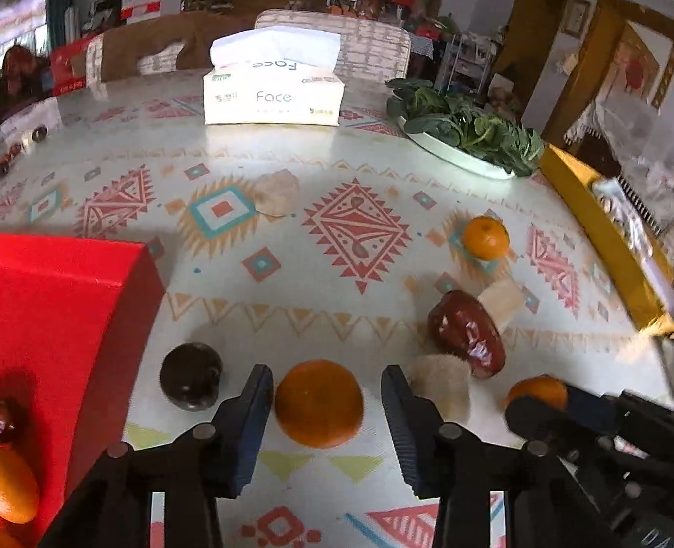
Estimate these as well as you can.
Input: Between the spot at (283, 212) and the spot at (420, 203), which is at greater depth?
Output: Of the spot at (283, 212) and the spot at (420, 203), the more distant from the viewpoint is the spot at (420, 203).
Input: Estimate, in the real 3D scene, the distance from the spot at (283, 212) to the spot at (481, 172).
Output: The straight-line distance between the spot at (283, 212) and the spot at (481, 172) is 215 mm.
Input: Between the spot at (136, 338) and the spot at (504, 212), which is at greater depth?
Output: From the camera's viewpoint, the farther of the spot at (136, 338) and the spot at (504, 212) is the spot at (504, 212).
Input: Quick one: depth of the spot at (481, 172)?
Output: The camera sees the spot at (481, 172) at a depth of 277 mm.
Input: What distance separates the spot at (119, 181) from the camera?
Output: In camera coordinates, the spot at (119, 181) has a depth of 189 mm.
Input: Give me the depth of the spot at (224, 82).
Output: Measured from the camera, the spot at (224, 82) is 224 mm away.
